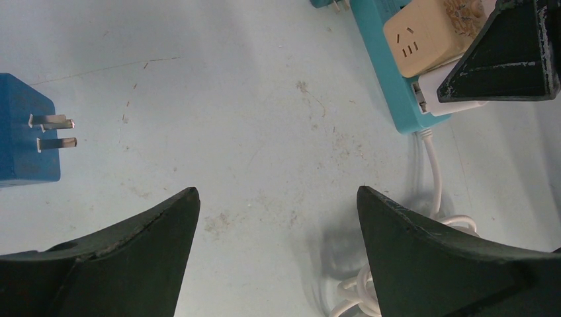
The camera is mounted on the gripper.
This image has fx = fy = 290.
> If the blue power strip at (374, 18) were moved to the other side of the plug at (32, 122), which way would it travel in the picture, left or right? Format: JSON
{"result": "left"}
> Would a stick that only spans the distance from the camera to the plug at (32, 122) be long enough to touch the blue power strip at (374, 18) from the camera? Format: JSON
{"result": "no"}
> Which way could the plug at (32, 122) slide in the image and risk hitting the blue power strip at (374, 18), left or right? Format: JSON
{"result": "right"}
